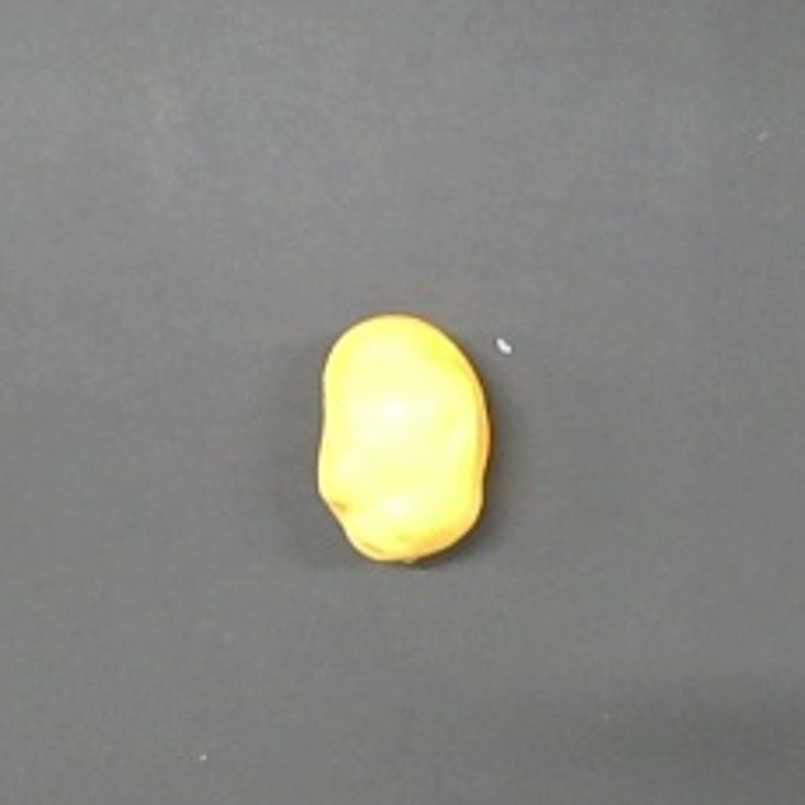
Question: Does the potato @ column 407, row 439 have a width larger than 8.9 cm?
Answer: no

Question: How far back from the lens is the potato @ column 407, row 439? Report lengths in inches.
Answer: approx. 19.8 in

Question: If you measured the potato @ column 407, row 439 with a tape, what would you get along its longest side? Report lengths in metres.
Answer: approx. 0.093 m

